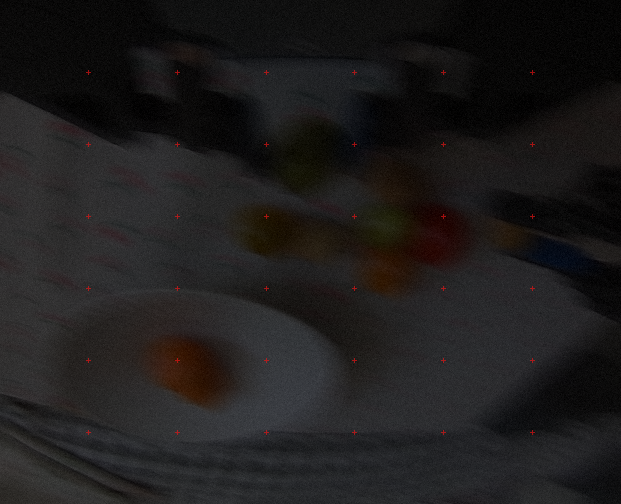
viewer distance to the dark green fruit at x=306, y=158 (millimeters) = 130
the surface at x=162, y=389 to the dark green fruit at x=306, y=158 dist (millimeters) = 264
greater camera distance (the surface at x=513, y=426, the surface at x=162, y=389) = surface at x=513, y=426
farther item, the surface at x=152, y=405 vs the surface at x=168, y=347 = surface at x=152, y=405
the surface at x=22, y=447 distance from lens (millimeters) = 299
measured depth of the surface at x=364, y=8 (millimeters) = 48
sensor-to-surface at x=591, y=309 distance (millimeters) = 199
